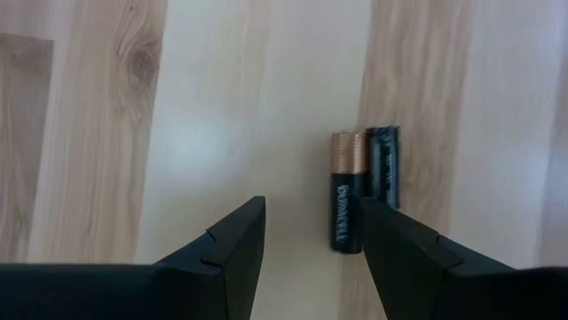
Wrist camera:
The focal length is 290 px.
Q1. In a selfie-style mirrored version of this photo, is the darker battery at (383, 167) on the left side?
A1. yes

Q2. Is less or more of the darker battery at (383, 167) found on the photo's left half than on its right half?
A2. less

